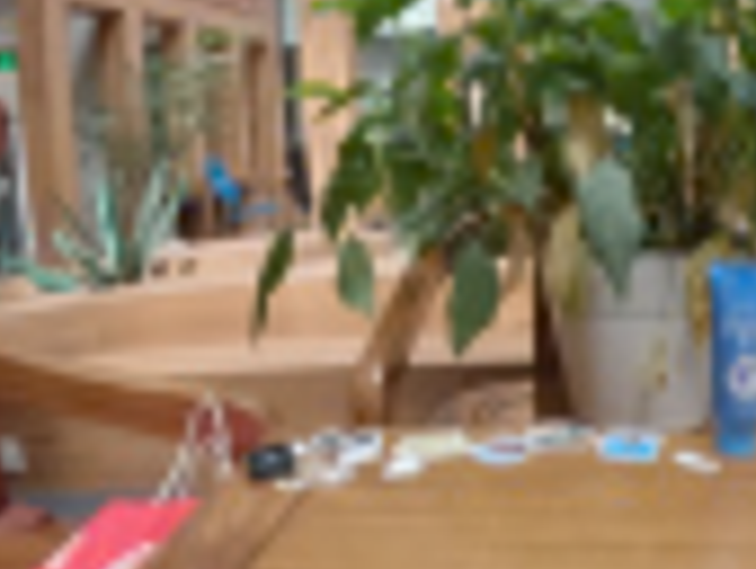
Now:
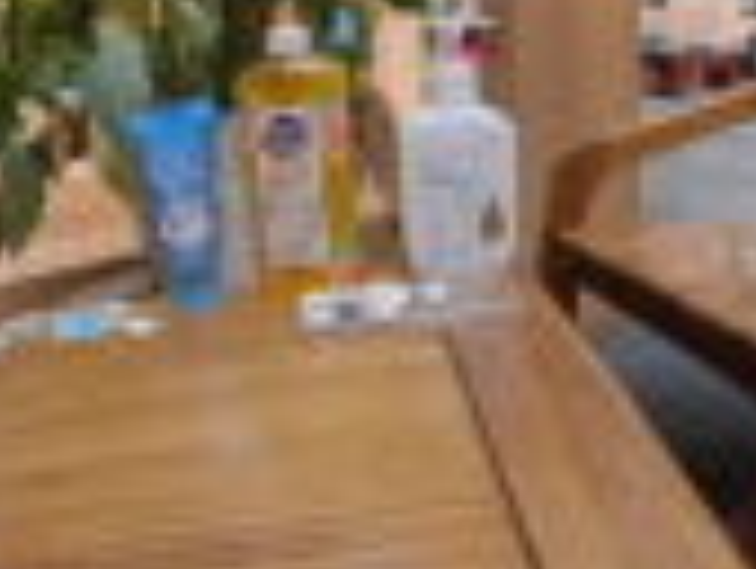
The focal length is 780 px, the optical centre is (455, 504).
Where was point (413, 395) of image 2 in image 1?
out of view
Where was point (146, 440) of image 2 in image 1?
out of view
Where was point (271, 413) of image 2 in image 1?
out of view
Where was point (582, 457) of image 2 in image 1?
out of view
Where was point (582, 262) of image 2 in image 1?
out of view
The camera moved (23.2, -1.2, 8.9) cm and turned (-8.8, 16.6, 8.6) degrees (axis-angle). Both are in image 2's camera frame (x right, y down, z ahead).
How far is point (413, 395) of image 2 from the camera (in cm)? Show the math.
Match in image 1: out of view, so can't triangulate
Depth by eye ≈ 42.5 cm
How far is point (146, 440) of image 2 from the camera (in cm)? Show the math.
Match in image 1: out of view, so can't triangulate
Depth by eye ≈ 39.8 cm
